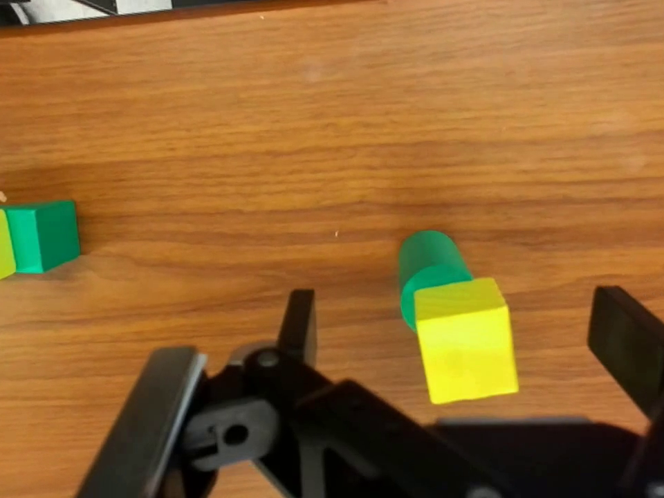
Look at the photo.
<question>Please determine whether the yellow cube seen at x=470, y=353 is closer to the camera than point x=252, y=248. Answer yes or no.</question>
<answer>Yes</answer>
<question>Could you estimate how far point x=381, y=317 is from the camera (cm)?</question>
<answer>26 centimetres</answer>
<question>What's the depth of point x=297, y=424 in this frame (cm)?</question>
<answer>9 centimetres</answer>
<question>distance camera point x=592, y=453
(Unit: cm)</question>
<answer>9 centimetres</answer>
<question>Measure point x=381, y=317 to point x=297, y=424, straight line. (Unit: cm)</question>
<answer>17 centimetres</answer>
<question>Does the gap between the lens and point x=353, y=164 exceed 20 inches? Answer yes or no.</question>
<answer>No</answer>
